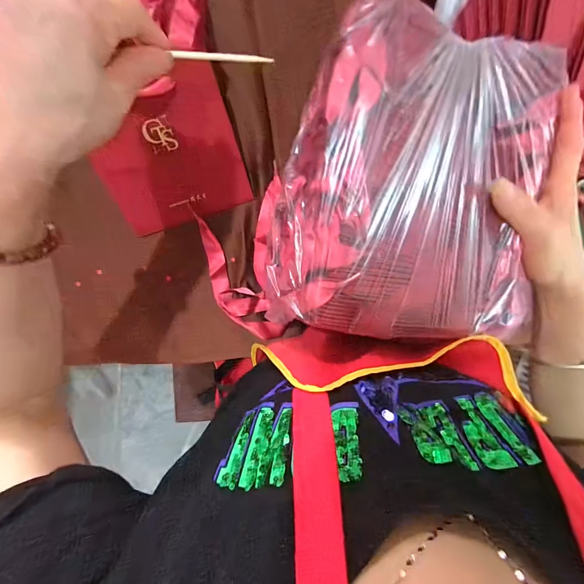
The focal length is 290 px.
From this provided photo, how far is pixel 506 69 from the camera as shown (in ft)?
0.699

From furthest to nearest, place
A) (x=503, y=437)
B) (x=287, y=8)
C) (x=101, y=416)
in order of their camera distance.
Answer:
(x=101, y=416), (x=287, y=8), (x=503, y=437)

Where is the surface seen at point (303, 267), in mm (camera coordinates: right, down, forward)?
(9, -20, 233)

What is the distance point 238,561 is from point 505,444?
17.2 centimetres

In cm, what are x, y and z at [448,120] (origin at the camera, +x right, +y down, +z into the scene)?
(11.3, -12.4, 21.2)

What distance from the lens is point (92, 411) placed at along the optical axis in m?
0.876

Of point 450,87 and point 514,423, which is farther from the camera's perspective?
point 450,87

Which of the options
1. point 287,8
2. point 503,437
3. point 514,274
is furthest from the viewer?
point 287,8

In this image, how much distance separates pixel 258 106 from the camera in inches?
13.26

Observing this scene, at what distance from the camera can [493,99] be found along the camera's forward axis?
0.700ft

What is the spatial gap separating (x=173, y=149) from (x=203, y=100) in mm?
56

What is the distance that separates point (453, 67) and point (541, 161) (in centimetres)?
10.0

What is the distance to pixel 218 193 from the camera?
1.112 feet

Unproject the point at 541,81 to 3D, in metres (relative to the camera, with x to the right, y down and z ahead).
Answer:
(0.181, -0.153, 0.214)

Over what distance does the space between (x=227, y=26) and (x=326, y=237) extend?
28.7cm

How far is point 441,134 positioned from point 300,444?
234 mm

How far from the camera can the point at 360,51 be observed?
0.204 metres

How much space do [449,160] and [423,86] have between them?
54 millimetres

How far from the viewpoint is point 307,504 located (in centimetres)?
15.1

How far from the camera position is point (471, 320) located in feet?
0.810

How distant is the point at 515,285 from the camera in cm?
24.3

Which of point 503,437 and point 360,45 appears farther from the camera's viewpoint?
point 360,45

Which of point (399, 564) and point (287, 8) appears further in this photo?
point (287, 8)
